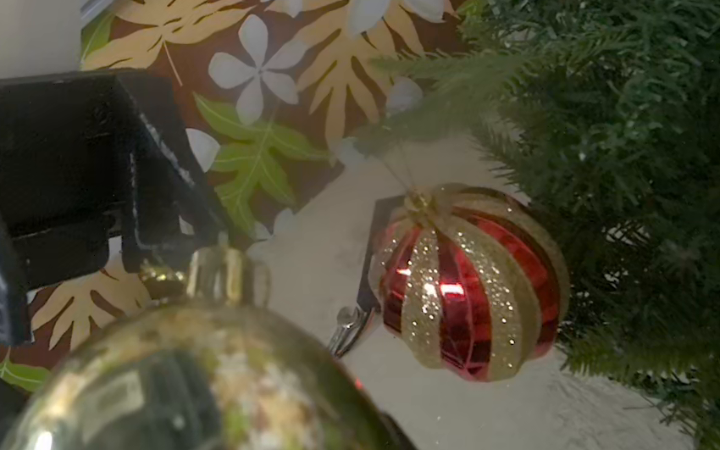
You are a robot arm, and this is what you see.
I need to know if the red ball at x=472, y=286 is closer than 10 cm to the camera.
no
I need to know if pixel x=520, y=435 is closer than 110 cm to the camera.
yes
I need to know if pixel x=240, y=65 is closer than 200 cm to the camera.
yes
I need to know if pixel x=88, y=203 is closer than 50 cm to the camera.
yes
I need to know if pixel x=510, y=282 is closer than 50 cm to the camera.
yes
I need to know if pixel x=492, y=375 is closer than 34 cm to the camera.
yes
